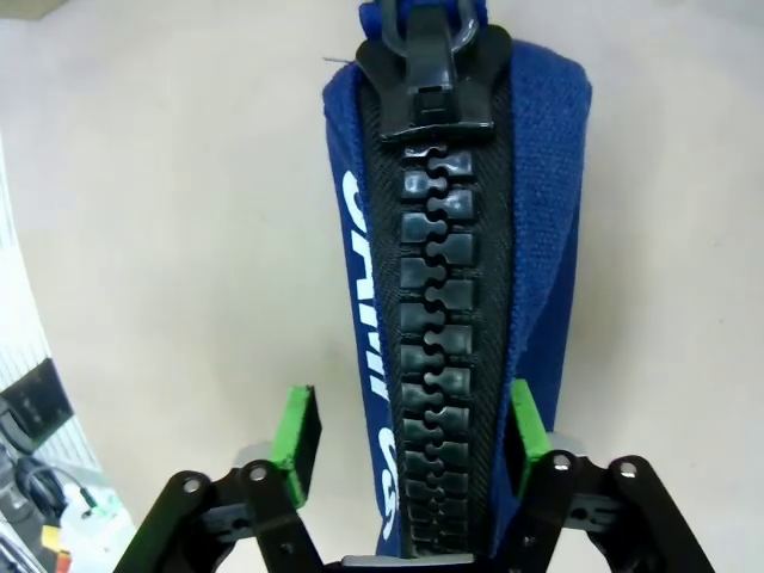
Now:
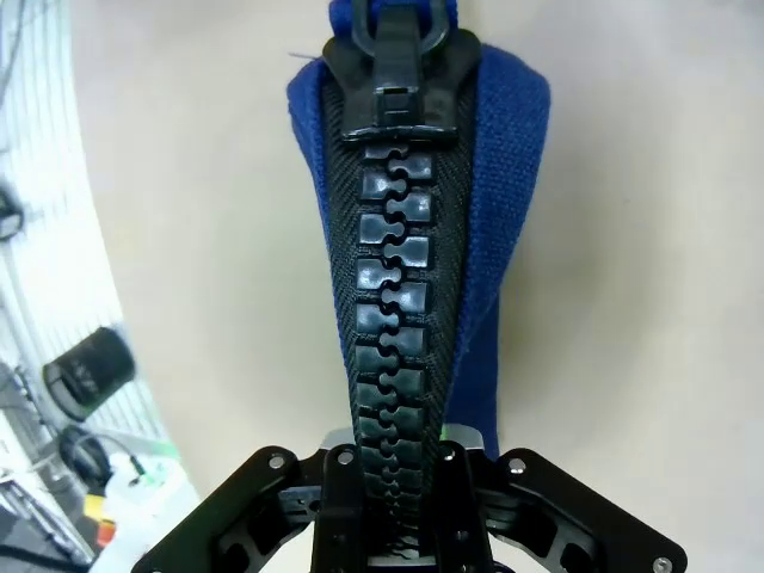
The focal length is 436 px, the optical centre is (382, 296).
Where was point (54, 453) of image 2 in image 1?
[11, 482]
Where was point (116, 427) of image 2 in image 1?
[67, 458]
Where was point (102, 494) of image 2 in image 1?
[57, 525]
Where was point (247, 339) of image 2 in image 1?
[166, 382]
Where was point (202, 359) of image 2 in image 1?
[126, 401]
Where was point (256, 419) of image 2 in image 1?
[183, 461]
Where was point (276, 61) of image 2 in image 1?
[178, 92]
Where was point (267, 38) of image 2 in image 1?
[171, 68]
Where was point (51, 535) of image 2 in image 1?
[14, 564]
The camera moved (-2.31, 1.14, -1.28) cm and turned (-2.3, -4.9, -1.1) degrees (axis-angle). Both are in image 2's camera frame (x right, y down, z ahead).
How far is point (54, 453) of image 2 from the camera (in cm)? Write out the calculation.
Same point in image 1: (11, 482)
Lens distortion: too large to triangulate
Depth ≈ 60.6 cm
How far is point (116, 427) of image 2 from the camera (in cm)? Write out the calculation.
Same point in image 1: (67, 458)
Lens distortion: too large to triangulate
Depth ≈ 55.3 cm
